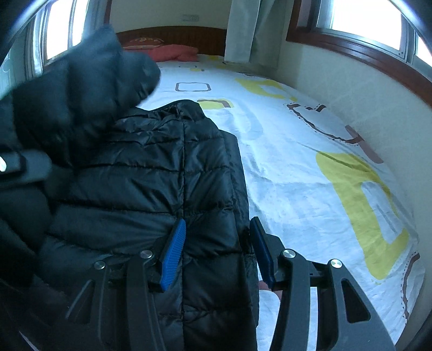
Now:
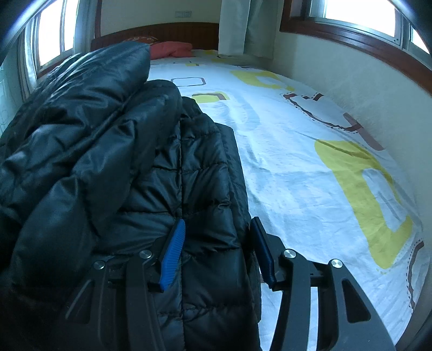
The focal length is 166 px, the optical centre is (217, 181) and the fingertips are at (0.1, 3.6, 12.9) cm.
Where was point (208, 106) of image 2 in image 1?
[213, 113]
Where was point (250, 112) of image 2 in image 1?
[253, 121]
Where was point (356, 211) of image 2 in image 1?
[353, 222]
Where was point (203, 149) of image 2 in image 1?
[207, 152]
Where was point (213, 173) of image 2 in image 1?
[216, 177]
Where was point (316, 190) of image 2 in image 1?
[314, 201]
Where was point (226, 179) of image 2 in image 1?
[229, 183]
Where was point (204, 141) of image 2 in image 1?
[207, 145]
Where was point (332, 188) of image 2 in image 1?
[330, 199]
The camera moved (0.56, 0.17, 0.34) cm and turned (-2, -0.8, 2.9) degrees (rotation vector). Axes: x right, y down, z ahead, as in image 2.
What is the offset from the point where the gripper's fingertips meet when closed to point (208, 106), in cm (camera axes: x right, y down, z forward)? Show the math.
Match in image 1: (213, 113)
Lens distortion: small
With the camera's turn undone = (213, 113) rotated by (2, 0.8, -2.9) degrees = (212, 106)
Parallax in x = 212 - 208 = 4 px, too small to triangulate
Estimated depth: about 29.6 cm
Right of the camera: about -1.7 cm
Down from the camera: about -14.5 cm
Offset = (right, down, depth) - fingertips = (-1.7, -14.5, 29.6) - (0.1, 3.6, 12.9) = (-1.8, -18.1, 16.7) cm
Between the fingers? no
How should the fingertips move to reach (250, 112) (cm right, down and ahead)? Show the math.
Match in image 1: (253, 121)
Lens distortion: small
With the camera's turn undone = (253, 121) rotated by (2, 0.8, -2.9) degrees = (253, 112)
Parallax in x = 253 - 250 = 3 px, too small to triangulate
Estimated depth: about 29.3 cm
Right of the camera: about 6.2 cm
Down from the camera: about -13.2 cm
Offset = (right, down, depth) - fingertips = (6.2, -13.2, 29.3) - (0.1, 3.6, 12.9) = (6.1, -16.8, 16.4) cm
Between the fingers? no
